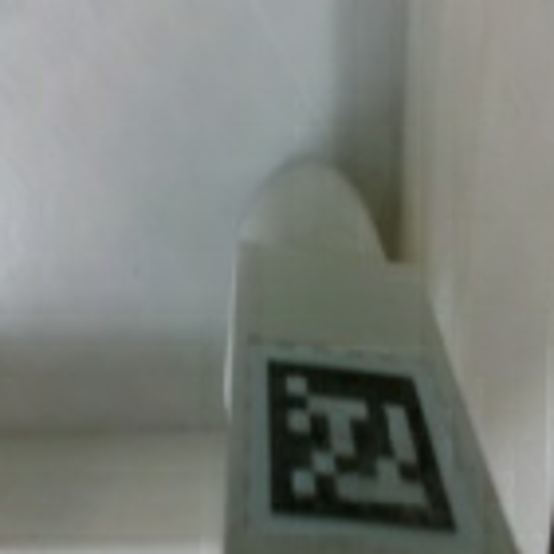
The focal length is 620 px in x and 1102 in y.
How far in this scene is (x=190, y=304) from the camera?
13.4 centimetres

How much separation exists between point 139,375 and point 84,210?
0.023m

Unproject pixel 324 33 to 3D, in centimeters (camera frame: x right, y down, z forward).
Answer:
(0.9, -2.7, 12.3)

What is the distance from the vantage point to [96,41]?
0.403 feet

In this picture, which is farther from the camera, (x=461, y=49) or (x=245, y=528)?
(x=461, y=49)

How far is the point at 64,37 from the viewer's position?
0.122 metres

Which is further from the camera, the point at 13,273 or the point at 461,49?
the point at 13,273

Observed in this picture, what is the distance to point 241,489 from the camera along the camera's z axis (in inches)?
2.76

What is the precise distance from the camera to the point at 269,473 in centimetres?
7.2

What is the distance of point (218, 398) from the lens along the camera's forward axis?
0.139m

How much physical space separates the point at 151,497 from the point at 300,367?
53 mm

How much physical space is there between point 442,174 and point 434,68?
0.011 m

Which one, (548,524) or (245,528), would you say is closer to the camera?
(245,528)

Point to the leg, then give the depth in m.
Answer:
(355,445), 0.076 m

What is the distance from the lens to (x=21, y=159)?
127mm

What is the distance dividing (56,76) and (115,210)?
0.060ft

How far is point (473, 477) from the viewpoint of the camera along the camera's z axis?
7.5 cm

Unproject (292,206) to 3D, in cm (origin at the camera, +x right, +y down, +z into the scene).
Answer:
(0.3, -0.8, 12.1)
